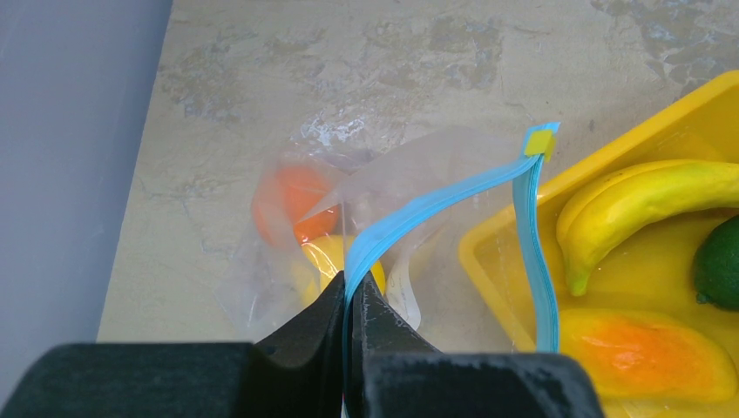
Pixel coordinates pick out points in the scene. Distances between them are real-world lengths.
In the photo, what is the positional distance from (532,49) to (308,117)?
23.2 cm

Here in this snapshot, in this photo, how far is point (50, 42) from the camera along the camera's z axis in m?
0.359

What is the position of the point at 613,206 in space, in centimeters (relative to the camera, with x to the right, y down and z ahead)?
(16.3, -0.4, 25.4)

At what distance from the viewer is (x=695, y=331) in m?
0.253

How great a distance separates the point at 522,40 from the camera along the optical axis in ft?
1.197

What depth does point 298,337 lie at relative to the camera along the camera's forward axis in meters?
0.080

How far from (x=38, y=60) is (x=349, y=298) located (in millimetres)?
427

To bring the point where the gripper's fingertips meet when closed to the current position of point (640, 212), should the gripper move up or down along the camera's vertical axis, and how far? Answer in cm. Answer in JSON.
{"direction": "up", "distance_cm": 2.4}

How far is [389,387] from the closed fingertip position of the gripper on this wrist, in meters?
0.119

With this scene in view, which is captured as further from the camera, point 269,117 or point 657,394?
point 269,117

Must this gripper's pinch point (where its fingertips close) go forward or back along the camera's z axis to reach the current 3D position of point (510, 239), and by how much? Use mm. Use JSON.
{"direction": "forward", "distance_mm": 142}

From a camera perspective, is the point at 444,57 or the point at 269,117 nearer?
the point at 444,57

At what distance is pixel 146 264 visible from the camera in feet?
1.296

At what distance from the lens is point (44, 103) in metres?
0.356

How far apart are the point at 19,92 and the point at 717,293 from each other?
592 millimetres

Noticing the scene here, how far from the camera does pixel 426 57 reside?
1.248 feet

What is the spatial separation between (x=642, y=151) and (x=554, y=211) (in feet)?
0.256

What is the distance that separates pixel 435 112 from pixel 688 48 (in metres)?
0.231

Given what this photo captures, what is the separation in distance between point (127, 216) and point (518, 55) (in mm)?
446

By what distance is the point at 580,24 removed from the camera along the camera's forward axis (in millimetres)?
356

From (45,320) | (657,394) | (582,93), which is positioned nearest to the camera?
(657,394)

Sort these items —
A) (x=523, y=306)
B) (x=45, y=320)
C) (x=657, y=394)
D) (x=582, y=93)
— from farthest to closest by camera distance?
(x=45, y=320) > (x=582, y=93) > (x=523, y=306) > (x=657, y=394)

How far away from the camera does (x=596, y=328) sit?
0.845ft

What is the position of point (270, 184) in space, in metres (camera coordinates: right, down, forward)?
(-0.108, -0.029, 0.385)

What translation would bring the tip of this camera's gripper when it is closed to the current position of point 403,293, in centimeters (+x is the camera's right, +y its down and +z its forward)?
(3.2, 4.5, 17.4)

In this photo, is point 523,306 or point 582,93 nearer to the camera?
point 523,306

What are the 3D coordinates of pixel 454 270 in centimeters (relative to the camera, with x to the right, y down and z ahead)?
(7.0, 5.2, 33.3)
